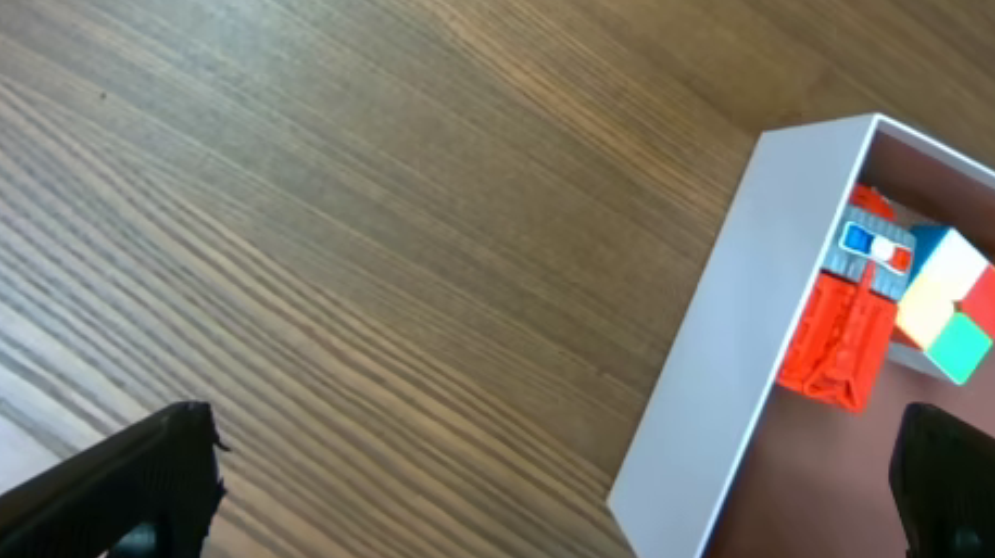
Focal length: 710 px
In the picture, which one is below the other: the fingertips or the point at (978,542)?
the point at (978,542)
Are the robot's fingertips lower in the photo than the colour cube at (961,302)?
yes
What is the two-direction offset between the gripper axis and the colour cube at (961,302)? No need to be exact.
right 17 cm / down 11 cm
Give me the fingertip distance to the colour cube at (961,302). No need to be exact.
27 cm
